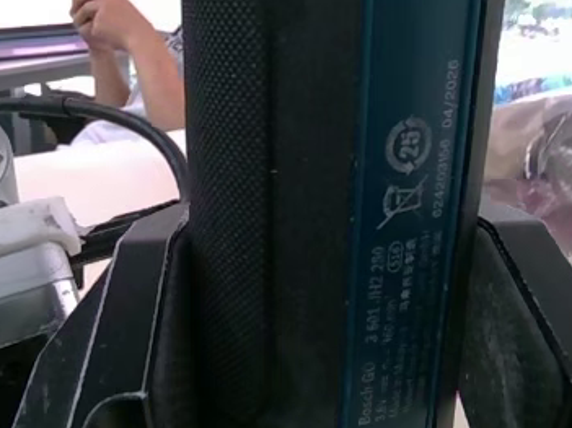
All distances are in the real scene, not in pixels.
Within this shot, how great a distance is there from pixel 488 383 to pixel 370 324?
16 mm

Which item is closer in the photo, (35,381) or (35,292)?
(35,381)

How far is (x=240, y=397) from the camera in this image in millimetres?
79

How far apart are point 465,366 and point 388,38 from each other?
0.044m

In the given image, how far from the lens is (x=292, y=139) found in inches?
2.58

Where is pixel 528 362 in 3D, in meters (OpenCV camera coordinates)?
(0.024, 0.015, 0.065)

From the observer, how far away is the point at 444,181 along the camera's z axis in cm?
7.0

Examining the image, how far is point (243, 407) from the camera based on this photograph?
79 millimetres

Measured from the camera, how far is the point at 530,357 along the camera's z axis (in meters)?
0.065

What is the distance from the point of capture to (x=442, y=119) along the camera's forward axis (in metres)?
0.067

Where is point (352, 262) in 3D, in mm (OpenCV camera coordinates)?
(7, 5, 69)

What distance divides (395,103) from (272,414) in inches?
1.59

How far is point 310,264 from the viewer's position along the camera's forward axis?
0.070 meters

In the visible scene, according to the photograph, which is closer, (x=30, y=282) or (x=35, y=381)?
(x=35, y=381)

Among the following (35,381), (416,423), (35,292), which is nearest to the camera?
(35,381)

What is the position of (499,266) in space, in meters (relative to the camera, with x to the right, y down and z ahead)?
(0.024, 0.006, 0.073)

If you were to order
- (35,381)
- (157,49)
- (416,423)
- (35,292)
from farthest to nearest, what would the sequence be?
(157,49) > (35,292) > (416,423) > (35,381)

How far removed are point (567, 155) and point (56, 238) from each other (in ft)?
1.372

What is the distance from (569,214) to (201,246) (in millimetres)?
454

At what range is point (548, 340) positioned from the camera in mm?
63

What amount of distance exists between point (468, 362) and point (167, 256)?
40 millimetres

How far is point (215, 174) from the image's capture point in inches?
2.75
